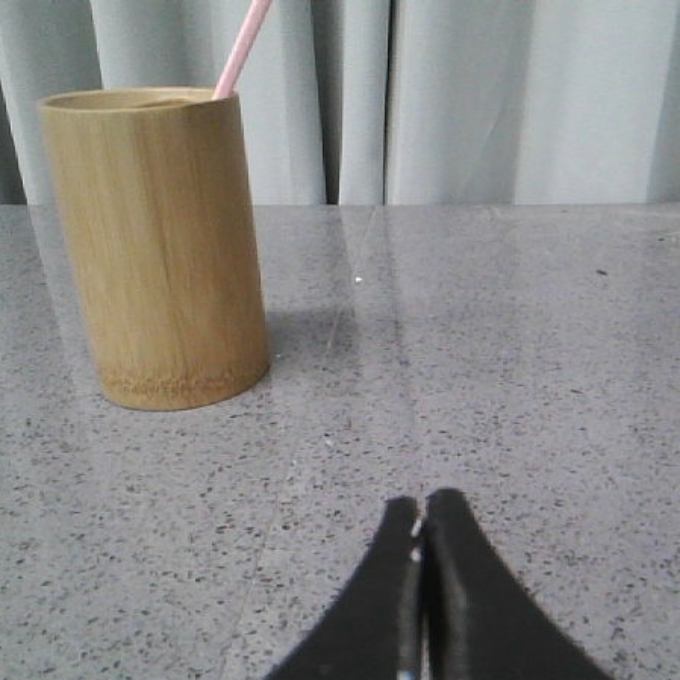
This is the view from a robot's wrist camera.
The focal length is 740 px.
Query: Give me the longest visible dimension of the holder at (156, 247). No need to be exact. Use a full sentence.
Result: In real life, the holder at (156, 247) is about 15 centimetres long.
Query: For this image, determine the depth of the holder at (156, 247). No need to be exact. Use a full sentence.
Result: The distance from the camera to the holder at (156, 247) is 30 centimetres.
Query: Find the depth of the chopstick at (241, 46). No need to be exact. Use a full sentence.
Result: The distance from the camera to the chopstick at (241, 46) is 31 centimetres.
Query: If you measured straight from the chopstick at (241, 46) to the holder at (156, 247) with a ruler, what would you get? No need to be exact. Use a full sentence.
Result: As the crow flies, the chopstick at (241, 46) to the holder at (156, 247) is 9 centimetres.
